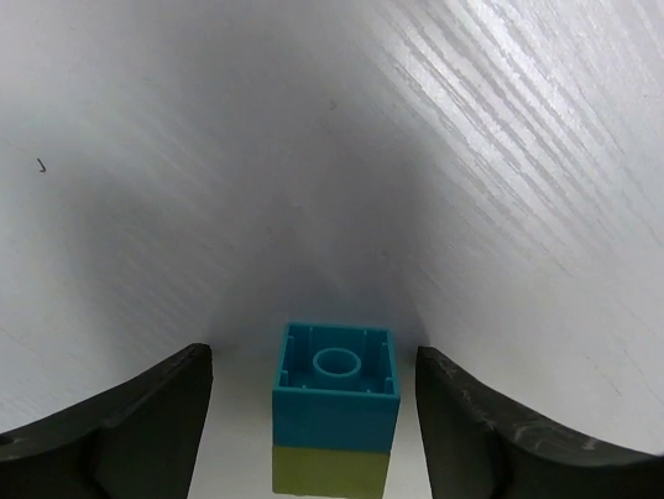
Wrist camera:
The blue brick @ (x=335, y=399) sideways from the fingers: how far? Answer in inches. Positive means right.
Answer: 0.3
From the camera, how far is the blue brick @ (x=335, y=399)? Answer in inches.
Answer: 4.7
